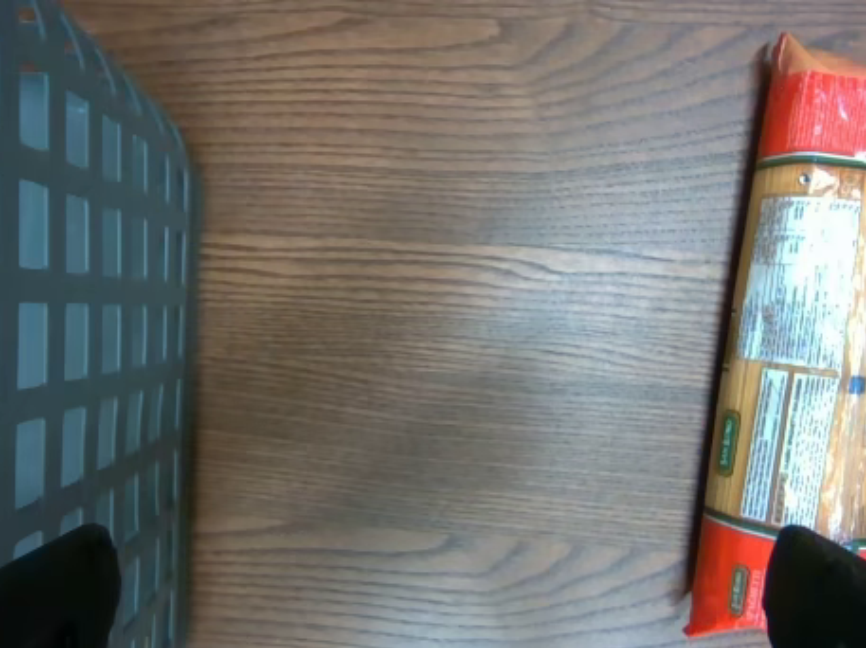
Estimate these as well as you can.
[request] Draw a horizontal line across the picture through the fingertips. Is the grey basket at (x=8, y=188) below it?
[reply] No.
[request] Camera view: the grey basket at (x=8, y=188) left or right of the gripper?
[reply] Left.
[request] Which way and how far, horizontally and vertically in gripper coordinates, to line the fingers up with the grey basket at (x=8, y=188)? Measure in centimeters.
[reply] Left: 13.1 centimeters, up: 3.2 centimeters.
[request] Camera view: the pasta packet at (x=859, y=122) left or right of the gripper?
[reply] Right.
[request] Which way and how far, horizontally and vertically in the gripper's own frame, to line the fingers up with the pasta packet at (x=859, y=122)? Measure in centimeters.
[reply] Right: 20.3 centimeters, up: 3.9 centimeters.
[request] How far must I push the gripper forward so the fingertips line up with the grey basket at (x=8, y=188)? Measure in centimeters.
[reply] 12.0 centimeters.
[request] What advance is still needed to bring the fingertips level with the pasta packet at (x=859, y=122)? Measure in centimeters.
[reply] 23.6 centimeters.
